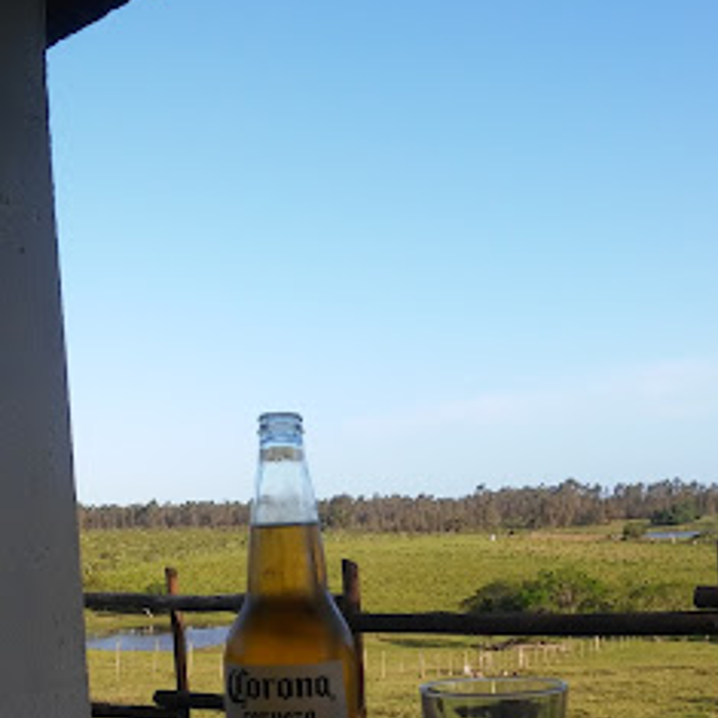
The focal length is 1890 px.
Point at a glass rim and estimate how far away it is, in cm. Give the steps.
Position in the image: (493, 685)
Opposite edges: (423, 688), (566, 685)
Size in the image = sqrt((566 - 423)**2 + (688 - 685)**2) = 143 px
Real size ~ 8.6 cm
Depth = focal length * real size / size in the image = 1890 * 8.6 / 143 = 113.7 cm
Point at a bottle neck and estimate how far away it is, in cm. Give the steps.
Position in the image: (285, 517)
Opposite edges: (279, 417), (288, 594)
Size in the image = sqrt((288 - 279)**2 + (594 - 417)**2) = 177 px
Real size ~ 11.0 cm
Depth = focal length * real size / size in the image = 1890 * 11.0 / 177 = 117.5 cm
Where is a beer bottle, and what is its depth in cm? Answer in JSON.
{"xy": [291, 692], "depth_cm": 109.1}
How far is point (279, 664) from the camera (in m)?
1.10
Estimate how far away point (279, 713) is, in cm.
109.0
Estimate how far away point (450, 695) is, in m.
1.12
